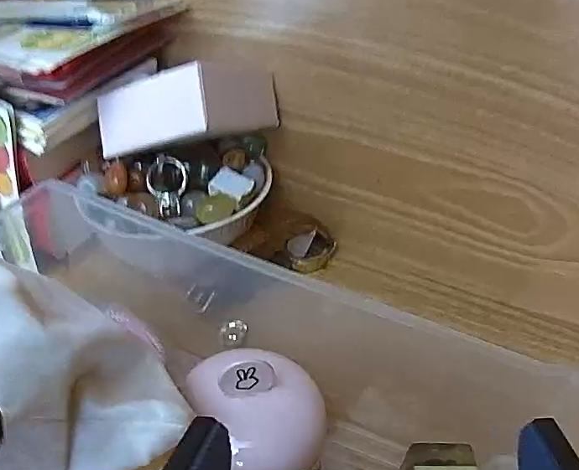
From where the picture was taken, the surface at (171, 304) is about 0.258 metres away.
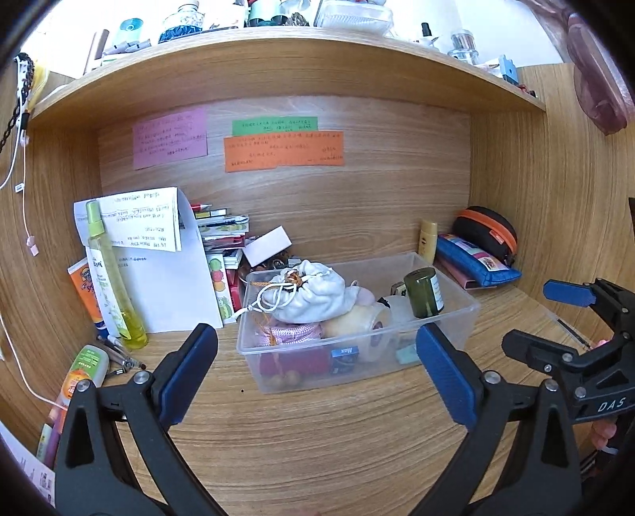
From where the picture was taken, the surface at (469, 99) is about 0.302 metres away.
